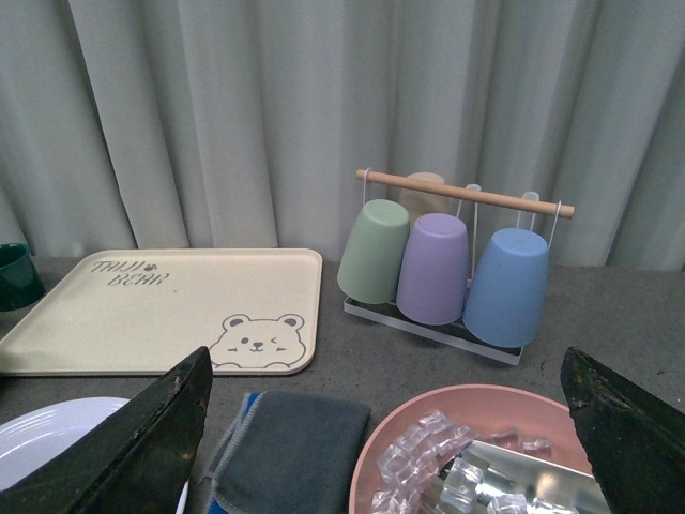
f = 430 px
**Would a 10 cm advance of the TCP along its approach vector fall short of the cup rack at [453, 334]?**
Yes.

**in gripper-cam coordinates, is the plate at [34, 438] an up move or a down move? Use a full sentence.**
Judging by the wrist camera, the tool tip reaches alignment with the plate at [34, 438] by moving down.

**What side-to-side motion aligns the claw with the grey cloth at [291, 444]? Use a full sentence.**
The side offset from the fingertips to the grey cloth at [291, 444] works out to 5.5 cm left.

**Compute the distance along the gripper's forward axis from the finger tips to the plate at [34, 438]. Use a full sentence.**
The approach depth from the fingertips to the plate at [34, 438] is about 18.5 cm.

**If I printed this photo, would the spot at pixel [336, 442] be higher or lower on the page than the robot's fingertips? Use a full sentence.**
In the photo, the spot at pixel [336, 442] appears lower than the robot's fingertips.

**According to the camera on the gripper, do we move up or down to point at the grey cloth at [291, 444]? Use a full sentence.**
In the wrist camera image, pointing straight at the grey cloth at [291, 444] requires the gripper to move down.

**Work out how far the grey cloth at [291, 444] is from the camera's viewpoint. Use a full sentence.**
From where the picture was taken, the grey cloth at [291, 444] is about 38.1 cm away.

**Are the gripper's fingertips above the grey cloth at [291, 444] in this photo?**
Yes.

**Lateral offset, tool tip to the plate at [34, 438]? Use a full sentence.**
The sideways correction needed to align the end effector with the plate at [34, 438] is 30.0 cm left.

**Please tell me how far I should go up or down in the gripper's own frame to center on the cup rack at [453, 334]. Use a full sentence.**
The up/down move of the end effector in its own frame that lines it up with the cup rack at [453, 334] is 26.0 cm down.

